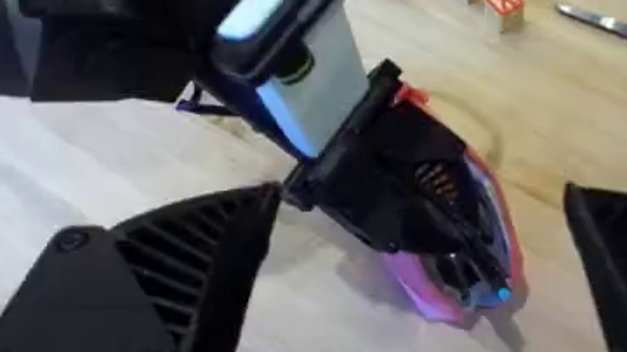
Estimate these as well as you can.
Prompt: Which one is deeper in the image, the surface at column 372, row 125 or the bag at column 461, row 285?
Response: bag at column 461, row 285

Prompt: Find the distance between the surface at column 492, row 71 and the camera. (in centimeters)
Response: 62.4

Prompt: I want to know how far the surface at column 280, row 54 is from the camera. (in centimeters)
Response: 25.6

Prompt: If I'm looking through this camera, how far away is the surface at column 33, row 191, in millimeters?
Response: 658

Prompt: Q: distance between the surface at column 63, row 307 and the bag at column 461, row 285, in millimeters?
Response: 388

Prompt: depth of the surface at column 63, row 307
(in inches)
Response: 5.3

